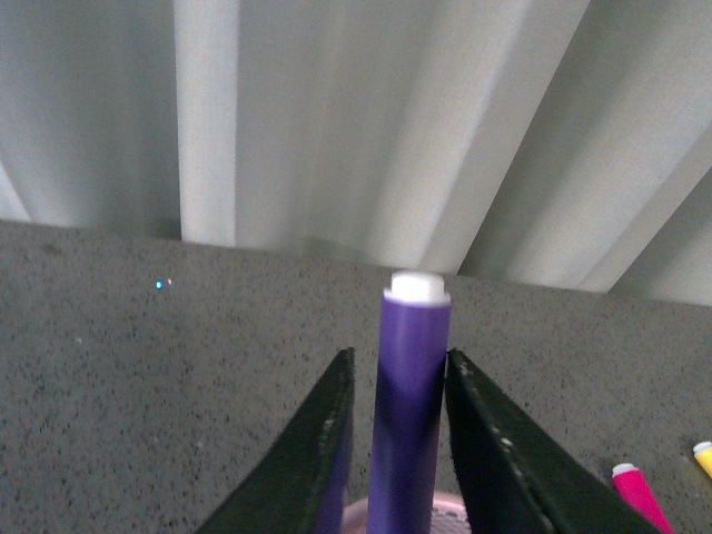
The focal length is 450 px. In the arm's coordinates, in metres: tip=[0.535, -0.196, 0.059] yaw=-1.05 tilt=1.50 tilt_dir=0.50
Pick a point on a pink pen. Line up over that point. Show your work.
Pink pen: at (629, 481)
Going straight down, the gripper lands at: (394, 367)
Offset right in the picture: about 0.184 m
Offset up in the picture: about 0.071 m (measured in the arm's xy plane; from this camera angle, the point appears below the landing spot)
Picture right, in the arm's axes = (cos(yaw), sin(yaw)) = (cos(-1.05), sin(-1.05)) = (0.498, -0.867)
Picture up, in the arm's axes = (-sin(yaw), cos(yaw)) = (0.867, 0.498)
Move = offset right * picture right + offset up * picture up = 0.184 * (0.498, -0.867) + 0.071 * (0.867, 0.498) = (0.153, -0.124) m
New position = tip + move = (0.535, -0.196) + (0.153, -0.124) = (0.688, -0.320) m
Length of the move = sqrt(0.153^2 + (-0.124)^2) = 0.197 m
Lined up before moving (within 0.02 m)? 0.197 >= 0.02, so no
